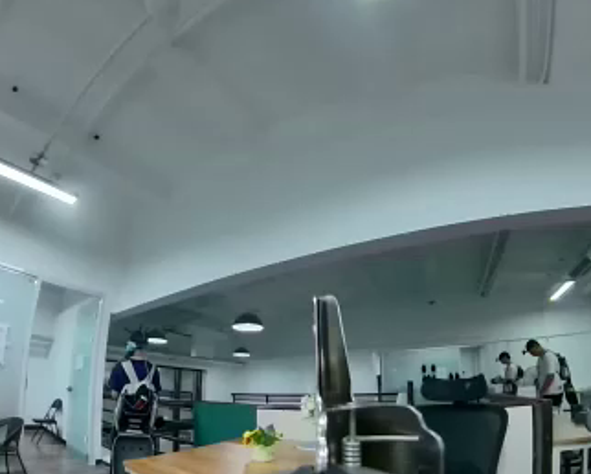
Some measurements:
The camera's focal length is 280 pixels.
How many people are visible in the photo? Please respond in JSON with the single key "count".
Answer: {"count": 3}
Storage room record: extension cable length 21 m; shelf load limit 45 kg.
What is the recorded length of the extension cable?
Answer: The recorded length of the extension cable is 21 m.
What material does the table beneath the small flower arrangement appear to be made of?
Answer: The table appears to be made of wood.
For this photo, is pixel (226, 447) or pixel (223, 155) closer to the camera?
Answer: pixel (226, 447)
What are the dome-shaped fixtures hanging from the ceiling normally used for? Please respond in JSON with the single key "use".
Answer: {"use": "lighting a room"}
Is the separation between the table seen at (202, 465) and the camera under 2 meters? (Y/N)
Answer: Y
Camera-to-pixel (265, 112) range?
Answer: 3.04 meters
